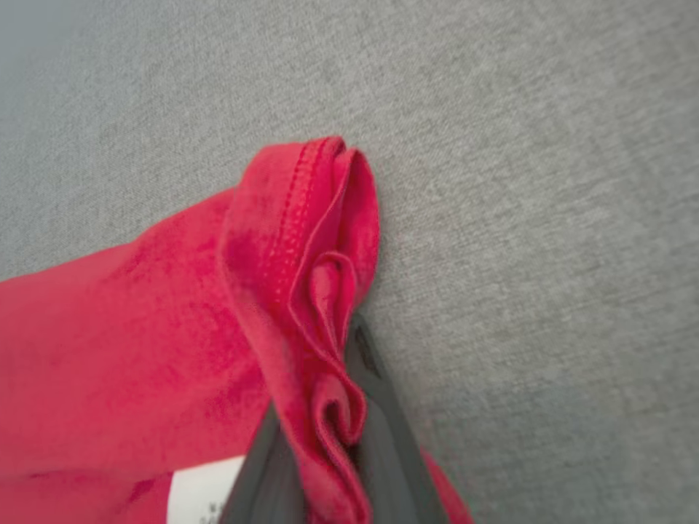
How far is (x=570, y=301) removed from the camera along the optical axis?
77mm

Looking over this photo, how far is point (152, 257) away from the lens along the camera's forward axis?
0.105 meters

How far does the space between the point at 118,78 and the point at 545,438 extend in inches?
8.57

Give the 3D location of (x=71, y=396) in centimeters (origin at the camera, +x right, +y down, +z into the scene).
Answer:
(-8.8, 4.2, 10.4)

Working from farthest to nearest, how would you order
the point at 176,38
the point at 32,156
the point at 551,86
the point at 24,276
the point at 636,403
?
the point at 32,156 → the point at 176,38 → the point at 24,276 → the point at 551,86 → the point at 636,403

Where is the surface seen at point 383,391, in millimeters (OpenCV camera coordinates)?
(7, 27, 73)

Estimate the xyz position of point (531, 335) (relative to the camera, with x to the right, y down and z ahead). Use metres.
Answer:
(0.039, 0.016, 0.078)

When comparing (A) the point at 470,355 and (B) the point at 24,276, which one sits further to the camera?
(B) the point at 24,276

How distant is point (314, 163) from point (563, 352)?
0.070m

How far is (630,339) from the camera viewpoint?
0.237 ft

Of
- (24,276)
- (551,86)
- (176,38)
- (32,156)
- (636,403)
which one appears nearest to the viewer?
(636,403)

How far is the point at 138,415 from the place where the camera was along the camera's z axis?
0.094 m

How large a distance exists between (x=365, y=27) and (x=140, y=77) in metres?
0.109

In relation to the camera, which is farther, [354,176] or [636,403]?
[354,176]

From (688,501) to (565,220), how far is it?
58mm

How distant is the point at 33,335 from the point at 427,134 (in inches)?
5.40

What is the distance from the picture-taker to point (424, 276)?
3.50 inches

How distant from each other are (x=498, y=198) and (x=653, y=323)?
0.131ft

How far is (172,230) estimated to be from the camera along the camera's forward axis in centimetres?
10.6

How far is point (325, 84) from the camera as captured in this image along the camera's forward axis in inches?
4.51

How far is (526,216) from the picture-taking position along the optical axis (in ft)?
0.277

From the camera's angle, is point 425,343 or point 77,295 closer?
point 425,343

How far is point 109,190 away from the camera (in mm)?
143
